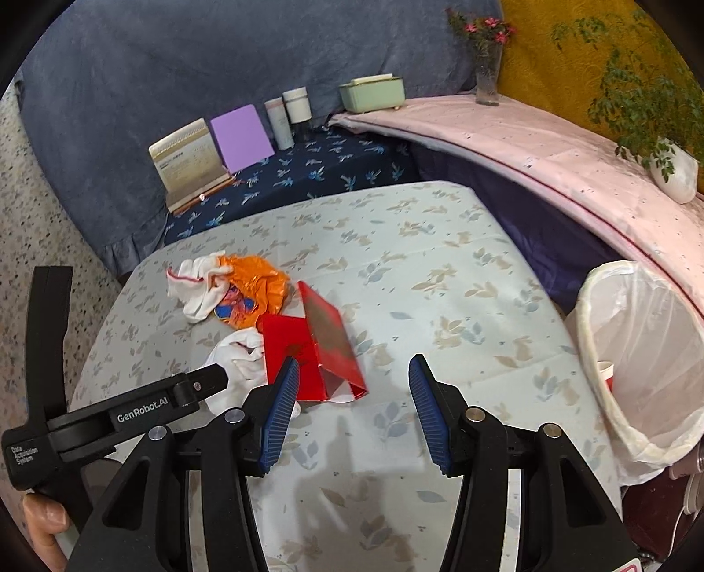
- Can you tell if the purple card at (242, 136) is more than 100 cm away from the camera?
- No.
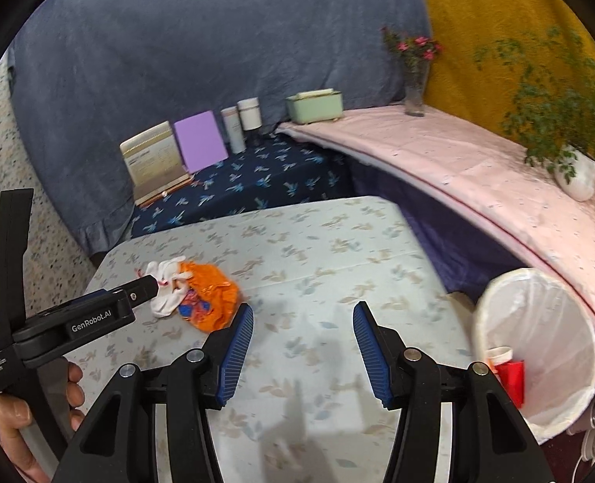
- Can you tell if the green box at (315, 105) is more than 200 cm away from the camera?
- No.
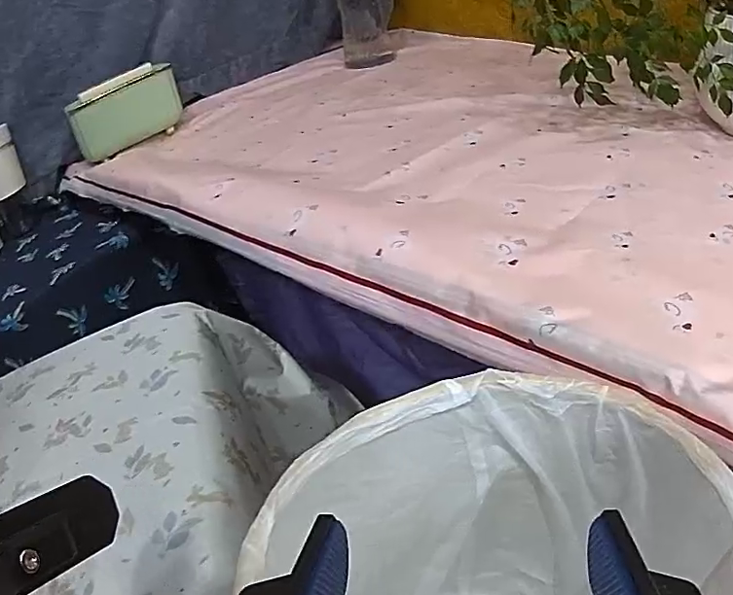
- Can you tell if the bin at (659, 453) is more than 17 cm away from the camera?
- Yes.
